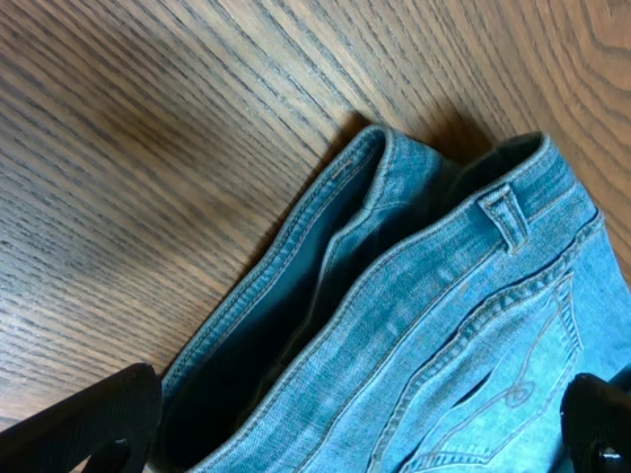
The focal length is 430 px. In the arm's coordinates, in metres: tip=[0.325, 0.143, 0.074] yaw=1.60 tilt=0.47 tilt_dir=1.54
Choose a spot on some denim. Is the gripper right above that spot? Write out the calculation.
Denim: pixel (384, 356)
Where the gripper would land: (259, 231)
Error right in the image ≈ 0.038 m
Error up in the image ≈ -0.053 m
Image right, in the arm's axes = (cos(yaw), sin(yaw)) = (cos(1.60), sin(1.60)) = (-0.029, 1.000)
Image up, in the arm's axes = (-sin(yaw), cos(yaw)) = (-1.000, -0.029)
Move = error right × image right + error up × image up = 0.038 × (-0.029, 1.000) + (-0.053) × (-1.000, -0.029) = (0.052, 0.040) m
Goal = tip + move = (0.325, 0.143) + (0.052, 0.040) = (0.377, 0.183) m
Length of the move = √(0.052² + 0.040²) = 0.066 m
Lined up (within 0.02 m)? 0.066 ≥ 0.02, so no
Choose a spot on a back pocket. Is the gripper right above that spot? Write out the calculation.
Back pocket: pixel (477, 393)
Where the gripper would land: (259, 231)
Error right in the image ≈ 0.107 m
Error up in the image ≈ -0.117 m
Image right, in the arm's axes = (cos(yaw), sin(yaw)) = (cos(1.60), sin(1.60)) = (-0.029, 1.000)
Image up, in the arm's axes = (-sin(yaw), cos(yaw)) = (-1.000, -0.029)
Move = error right × image right + error up × image up = 0.107 × (-0.029, 1.000) + (-0.117) × (-1.000, -0.029) = (0.114, 0.110) m
Goal = tip + move = (0.325, 0.143) + (0.114, 0.110) = (0.439, 0.253) m
Length of the move = √(0.114² + 0.110²) = 0.158 m
Lined up (within 0.02 m)? 0.158 ≥ 0.02, so no
